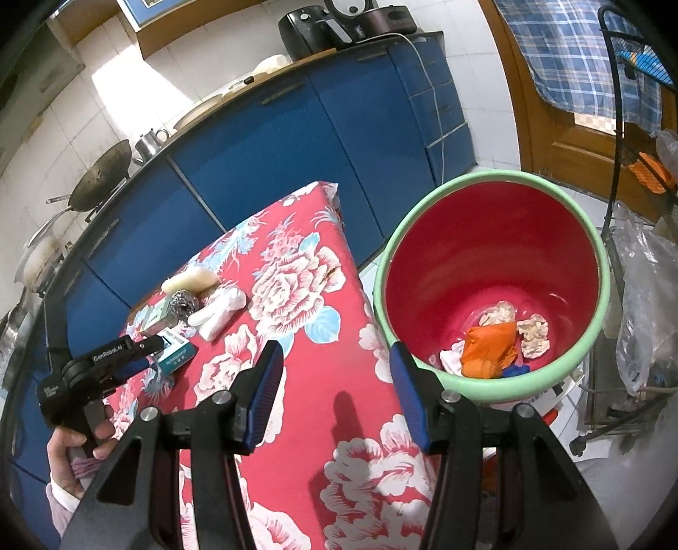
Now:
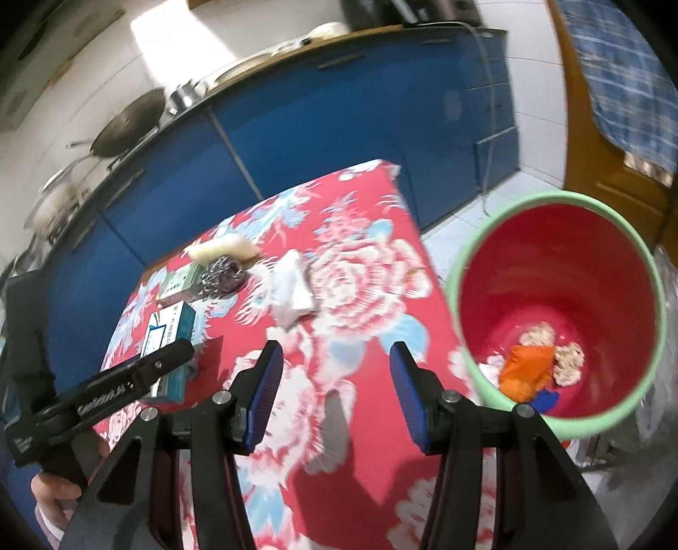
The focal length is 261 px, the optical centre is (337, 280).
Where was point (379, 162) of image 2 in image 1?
[316, 183]
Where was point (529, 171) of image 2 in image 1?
[486, 163]
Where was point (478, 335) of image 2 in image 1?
[433, 325]
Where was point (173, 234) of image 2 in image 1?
[152, 276]
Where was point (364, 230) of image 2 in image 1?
[298, 245]
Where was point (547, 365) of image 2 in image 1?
[510, 341]
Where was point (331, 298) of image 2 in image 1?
[270, 304]
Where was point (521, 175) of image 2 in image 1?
[478, 169]
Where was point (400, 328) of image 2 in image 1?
[320, 317]
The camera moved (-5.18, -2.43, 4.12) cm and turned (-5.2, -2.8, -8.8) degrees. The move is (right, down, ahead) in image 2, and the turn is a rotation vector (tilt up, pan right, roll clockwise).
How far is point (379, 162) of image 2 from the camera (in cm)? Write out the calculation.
Same point in image 1: (316, 183)
Lens distortion: too large to triangulate
Depth ≈ 37.5 cm
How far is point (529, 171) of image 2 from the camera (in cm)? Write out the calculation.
Same point in image 1: (486, 163)
Lens distortion: too large to triangulate
Depth ≈ 101.6 cm
